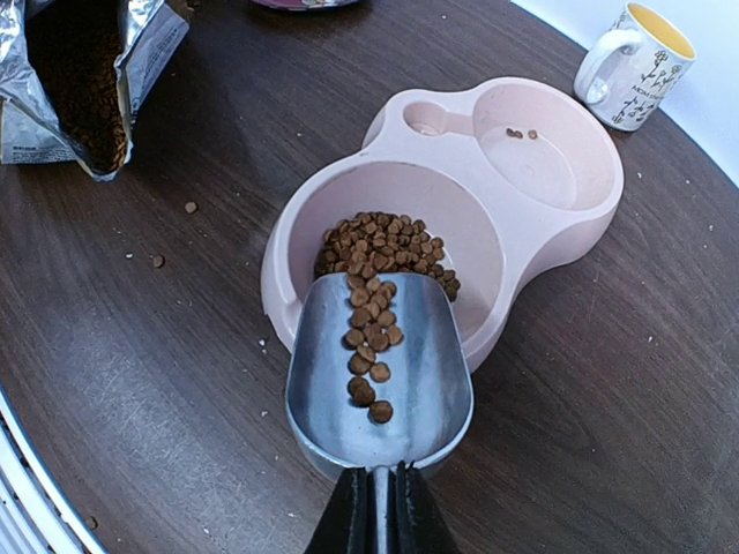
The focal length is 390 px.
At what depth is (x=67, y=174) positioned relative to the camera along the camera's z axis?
0.870 feet

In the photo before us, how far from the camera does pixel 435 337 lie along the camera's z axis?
0.14 meters

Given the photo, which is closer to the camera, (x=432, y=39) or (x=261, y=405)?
(x=261, y=405)

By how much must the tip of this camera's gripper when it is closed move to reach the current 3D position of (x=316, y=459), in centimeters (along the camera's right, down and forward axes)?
(-1.8, -0.4, 0.5)

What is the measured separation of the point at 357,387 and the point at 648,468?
260 millimetres

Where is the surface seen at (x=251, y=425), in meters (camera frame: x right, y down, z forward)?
(-0.075, 0.091, 0.217)

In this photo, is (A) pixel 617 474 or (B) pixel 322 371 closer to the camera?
(B) pixel 322 371

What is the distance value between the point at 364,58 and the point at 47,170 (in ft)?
1.06

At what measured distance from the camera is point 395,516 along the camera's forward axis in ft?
0.24

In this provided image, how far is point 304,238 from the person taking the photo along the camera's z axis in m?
0.23

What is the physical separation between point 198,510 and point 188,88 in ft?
1.13

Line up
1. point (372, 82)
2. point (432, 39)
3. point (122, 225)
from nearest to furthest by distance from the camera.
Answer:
point (122, 225) → point (372, 82) → point (432, 39)

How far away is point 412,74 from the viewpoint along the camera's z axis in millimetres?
338

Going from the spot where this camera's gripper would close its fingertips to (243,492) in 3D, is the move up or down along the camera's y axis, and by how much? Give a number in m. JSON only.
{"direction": "down", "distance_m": 0.076}

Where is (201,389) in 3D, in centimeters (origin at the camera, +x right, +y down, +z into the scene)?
(-10.8, 7.2, 22.1)

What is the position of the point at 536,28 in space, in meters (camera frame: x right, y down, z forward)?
(0.207, -0.318, 0.407)

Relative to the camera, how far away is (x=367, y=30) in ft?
1.18

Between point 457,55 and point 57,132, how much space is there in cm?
36.7

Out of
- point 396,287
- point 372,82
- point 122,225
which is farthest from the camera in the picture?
point 372,82

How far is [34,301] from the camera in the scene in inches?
8.78

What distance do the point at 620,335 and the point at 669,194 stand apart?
18.8 cm

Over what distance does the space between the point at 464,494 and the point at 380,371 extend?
136mm

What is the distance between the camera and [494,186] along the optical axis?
235 mm

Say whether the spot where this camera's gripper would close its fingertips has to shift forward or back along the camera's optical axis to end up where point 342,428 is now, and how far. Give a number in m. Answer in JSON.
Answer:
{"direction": "forward", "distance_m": 0.026}

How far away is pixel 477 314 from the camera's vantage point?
0.22 meters

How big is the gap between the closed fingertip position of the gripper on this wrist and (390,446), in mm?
22
